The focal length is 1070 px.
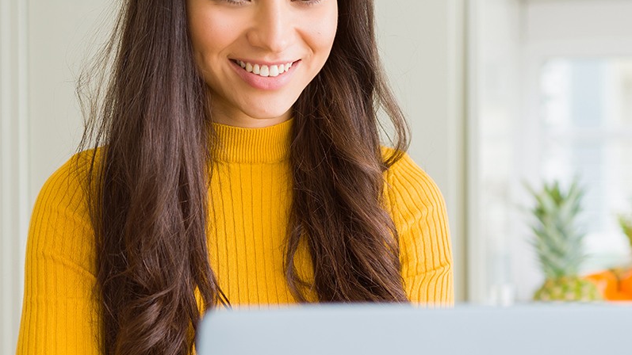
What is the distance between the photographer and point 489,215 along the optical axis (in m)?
1.84

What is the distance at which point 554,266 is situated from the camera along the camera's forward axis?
6.53ft

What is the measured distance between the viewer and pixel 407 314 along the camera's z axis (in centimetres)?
53

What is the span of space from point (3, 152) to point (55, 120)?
0.34 ft

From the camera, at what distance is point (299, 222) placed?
1.17 meters

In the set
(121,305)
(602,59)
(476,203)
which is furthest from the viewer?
(602,59)

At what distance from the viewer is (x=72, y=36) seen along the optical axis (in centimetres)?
181

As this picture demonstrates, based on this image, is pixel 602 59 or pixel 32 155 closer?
pixel 32 155

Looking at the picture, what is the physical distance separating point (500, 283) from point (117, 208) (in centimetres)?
105

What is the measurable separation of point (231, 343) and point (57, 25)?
1.40 meters

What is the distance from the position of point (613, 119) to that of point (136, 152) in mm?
1506

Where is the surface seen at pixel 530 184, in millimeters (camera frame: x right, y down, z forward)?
(461, 14, 2321)

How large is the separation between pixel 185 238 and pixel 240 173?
0.43 ft

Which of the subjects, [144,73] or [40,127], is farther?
[40,127]

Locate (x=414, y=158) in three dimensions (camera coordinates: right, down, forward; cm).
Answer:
(16, -3, 174)

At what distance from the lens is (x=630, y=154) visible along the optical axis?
7.70 ft

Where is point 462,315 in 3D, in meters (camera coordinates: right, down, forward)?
(0.07, 0.07, 0.53)

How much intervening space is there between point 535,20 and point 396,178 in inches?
47.1

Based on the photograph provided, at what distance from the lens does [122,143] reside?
112 cm

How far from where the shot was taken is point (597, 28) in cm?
229

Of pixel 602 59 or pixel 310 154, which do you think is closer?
pixel 310 154

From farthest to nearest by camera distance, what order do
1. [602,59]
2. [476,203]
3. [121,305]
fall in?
[602,59] → [476,203] → [121,305]

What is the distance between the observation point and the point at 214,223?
1.16m
